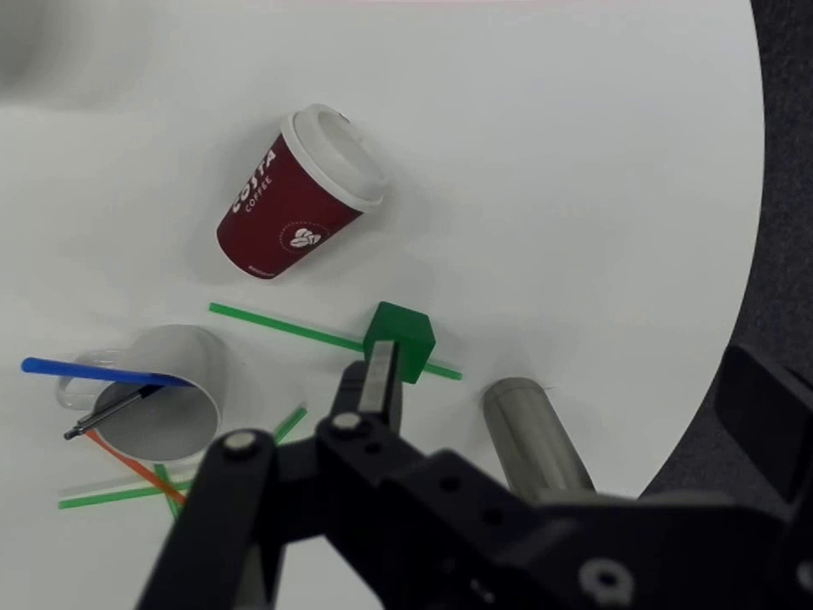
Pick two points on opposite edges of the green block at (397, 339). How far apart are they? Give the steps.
Physical size ≈ 6.1 cm
Edge pixels: (368, 327), (429, 354)
Apparent size = √((429 − 368)² + (354 − 327)²) = 67 px
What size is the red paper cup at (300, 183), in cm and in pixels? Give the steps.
Physical size ≈ 13.1 cm
Edge pixels: (218, 239), (362, 141)
Apparent size = √((362 − 218)² + (239 − 141)²) = 174 px
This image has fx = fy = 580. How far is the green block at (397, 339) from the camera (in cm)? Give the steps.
Distance = focal length × physical size / apparent size = 580 × 6.1 / 67 = 52.8 cm
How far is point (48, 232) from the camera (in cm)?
45.9
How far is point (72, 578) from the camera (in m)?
0.635
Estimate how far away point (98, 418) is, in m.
0.432
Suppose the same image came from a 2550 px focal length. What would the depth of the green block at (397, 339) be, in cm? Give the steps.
Distance = focal length × physical size / apparent size = 2550 × 6.1 / 67 = 232.2 cm
